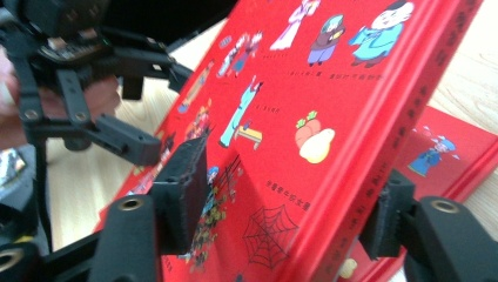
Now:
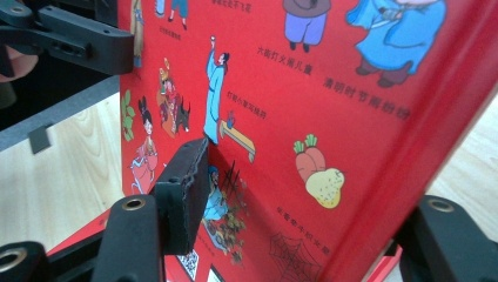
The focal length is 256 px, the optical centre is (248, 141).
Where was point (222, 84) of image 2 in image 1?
moved
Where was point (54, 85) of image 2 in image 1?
hidden
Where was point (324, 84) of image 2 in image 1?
moved
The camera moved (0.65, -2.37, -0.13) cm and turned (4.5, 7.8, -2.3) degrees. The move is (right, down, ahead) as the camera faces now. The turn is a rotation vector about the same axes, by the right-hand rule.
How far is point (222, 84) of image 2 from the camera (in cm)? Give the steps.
In image 1: it moved, so can't triangulate
Estimated depth: about 8.1 cm
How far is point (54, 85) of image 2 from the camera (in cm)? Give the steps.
In image 1: hidden, so can't triangulate
Estimated depth: about 129.6 cm
